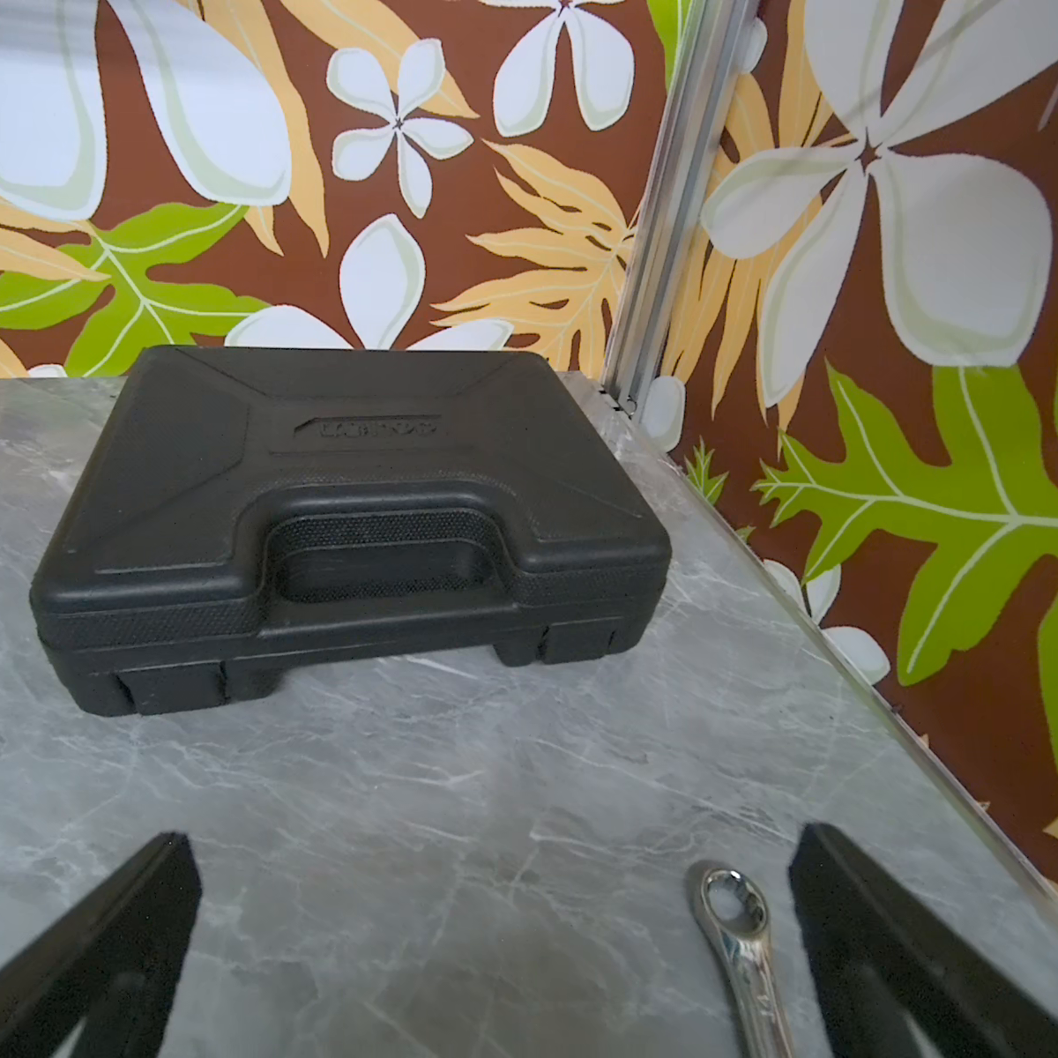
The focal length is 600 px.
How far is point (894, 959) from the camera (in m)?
0.074
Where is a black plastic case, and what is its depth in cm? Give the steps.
Position in the image: (322, 504)
Endpoints: (50, 544), (623, 471)
Size in pixels = √((623 − 50)² + (544 − 471)²) = 578 px
Physical size ≈ 22.3 cm
Distance from the camera = focal length × physical size / size in pixels = 600 × 22.3 / 578 = 23.1 cm
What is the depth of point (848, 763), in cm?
24.8
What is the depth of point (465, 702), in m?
0.249
